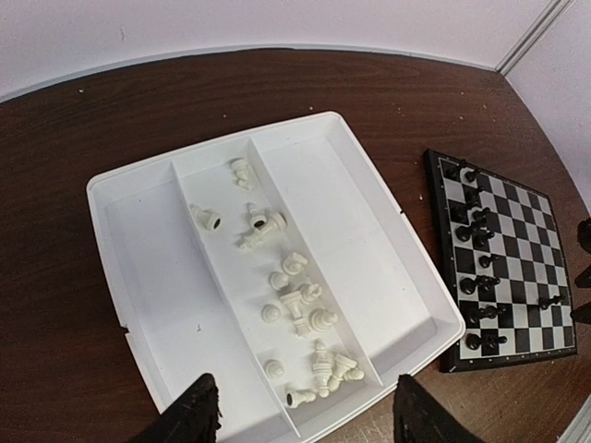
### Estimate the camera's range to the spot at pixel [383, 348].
about 0.274 metres

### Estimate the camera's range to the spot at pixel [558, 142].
about 0.582 metres

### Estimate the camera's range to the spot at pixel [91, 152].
about 0.280 metres

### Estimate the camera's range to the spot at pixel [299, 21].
about 0.416 metres

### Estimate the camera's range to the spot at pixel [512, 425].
about 0.270 metres

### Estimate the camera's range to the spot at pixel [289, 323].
about 0.263 metres

